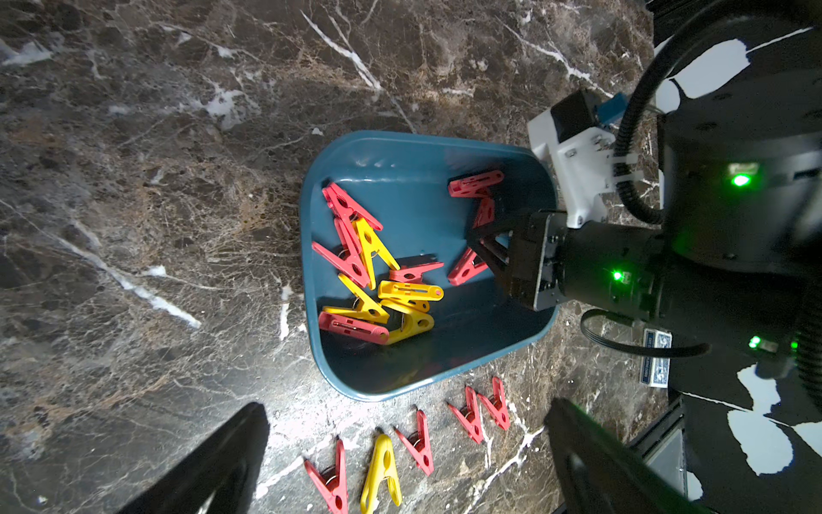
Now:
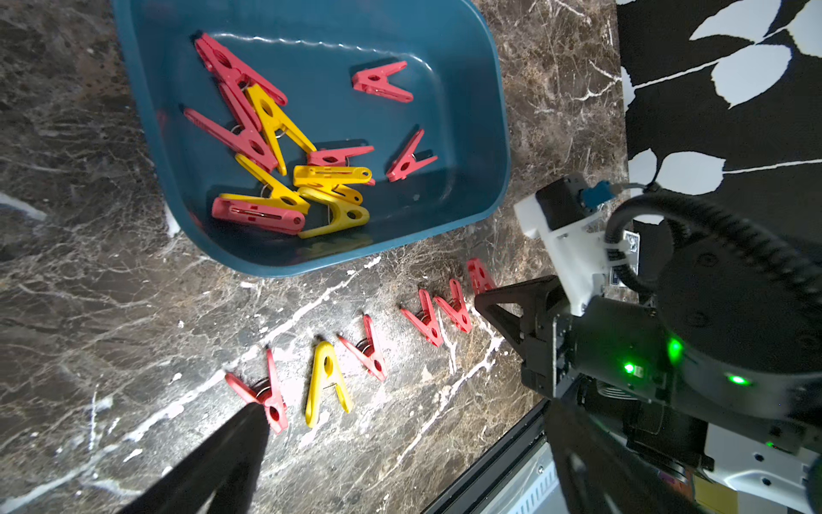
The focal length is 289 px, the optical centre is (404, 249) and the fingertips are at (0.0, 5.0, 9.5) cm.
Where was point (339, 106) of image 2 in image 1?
[418, 227]
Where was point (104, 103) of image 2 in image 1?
[253, 235]
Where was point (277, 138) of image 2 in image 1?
[371, 259]
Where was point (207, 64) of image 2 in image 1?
[330, 204]
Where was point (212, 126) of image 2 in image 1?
[326, 253]
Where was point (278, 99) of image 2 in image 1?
[376, 227]
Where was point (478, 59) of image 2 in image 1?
[535, 178]
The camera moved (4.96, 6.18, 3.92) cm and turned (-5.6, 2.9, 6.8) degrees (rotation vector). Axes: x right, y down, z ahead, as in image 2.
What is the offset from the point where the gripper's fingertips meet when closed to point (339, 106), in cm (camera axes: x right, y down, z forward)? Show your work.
Same point in image 1: (418, 227)
Lens distortion: small, but non-square pixels can throw off triangulation
Depth ≈ 23.6 cm
Right of the camera ≈ -5.3 cm
Down from the camera ≈ -10.9 cm
From the fingertips = (right, down, depth) - fingertips = (-5.3, -10.9, 23.6) - (0.0, 5.0, 9.5) = (-5.3, -15.9, 14.1) cm
Is that point where the fingertips would close? no
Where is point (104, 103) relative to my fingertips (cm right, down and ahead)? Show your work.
Same point in image 1: (253, 235)
Lens distortion: small
Without the rotation = (253, 235) rotated by (5.6, -2.9, -6.8) degrees = (230, 225)
Disparity in x = 230 - 104 = 126 px
Pixels from centre = 230 - 404 = -174 px
Depth = (focal length × move right - pixels from centre × move ahead) / disparity = (289 × 4.96 - (-174) × 3.92) / 126 = (1433.44 - (-682.08)) / 126 = 2115.52 / 126 = 16.8 cm
Right of the camera ≈ -17.5 cm
Down from the camera ≈ -7.9 cm
From the fingertips = (right, down, depth) - fingertips = (-17.5, -7.9, 16.8) - (0.0, 5.0, 9.5) = (-17.5, -12.9, 7.3) cm
Is that point where the fingertips would close? no
